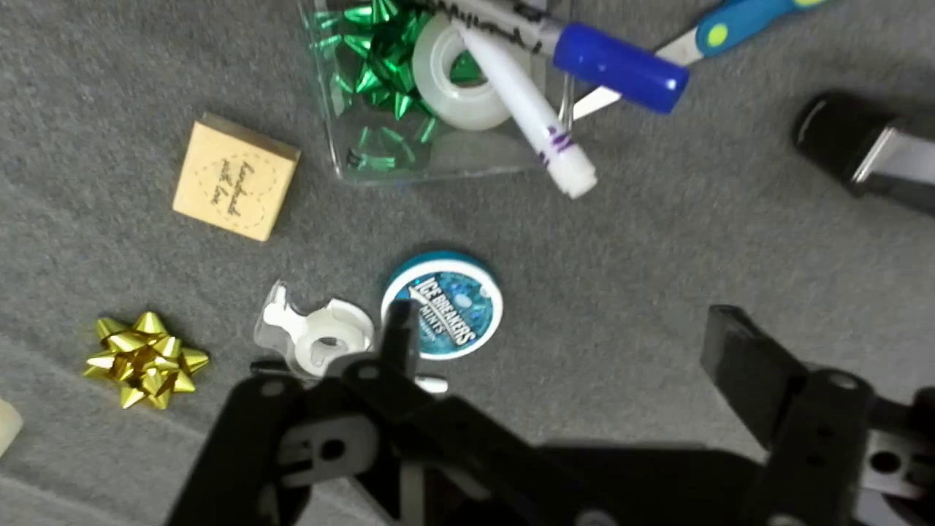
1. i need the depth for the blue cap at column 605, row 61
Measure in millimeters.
189 mm
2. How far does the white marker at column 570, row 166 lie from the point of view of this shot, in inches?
8.3 in
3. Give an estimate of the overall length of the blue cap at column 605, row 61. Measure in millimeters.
47 mm
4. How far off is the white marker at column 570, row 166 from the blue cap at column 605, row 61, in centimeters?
4.1 cm
